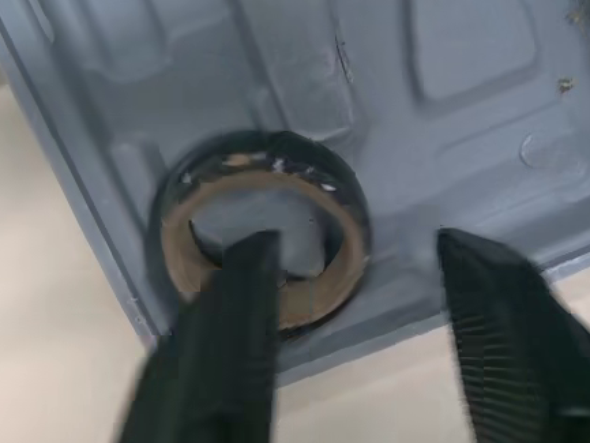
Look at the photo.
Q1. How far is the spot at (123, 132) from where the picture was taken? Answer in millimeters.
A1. 103

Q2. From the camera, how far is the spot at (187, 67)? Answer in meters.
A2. 0.102

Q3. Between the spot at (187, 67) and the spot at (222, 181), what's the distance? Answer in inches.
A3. 0.9

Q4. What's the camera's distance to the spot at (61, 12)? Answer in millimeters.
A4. 96

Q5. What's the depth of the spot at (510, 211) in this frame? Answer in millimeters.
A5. 115

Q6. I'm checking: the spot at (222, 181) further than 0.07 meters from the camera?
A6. Yes.

